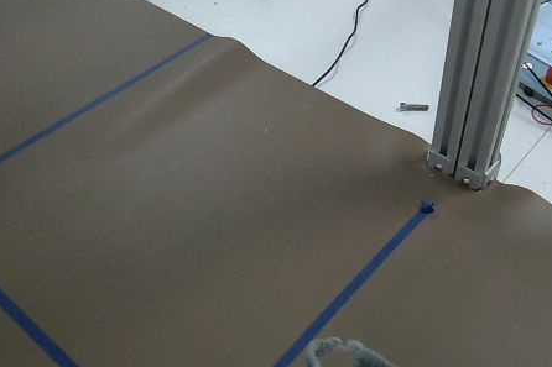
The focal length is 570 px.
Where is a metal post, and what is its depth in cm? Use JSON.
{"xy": [489, 57], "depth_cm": 47.6}
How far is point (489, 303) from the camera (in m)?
0.50
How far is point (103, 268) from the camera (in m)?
0.53
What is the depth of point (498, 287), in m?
0.52
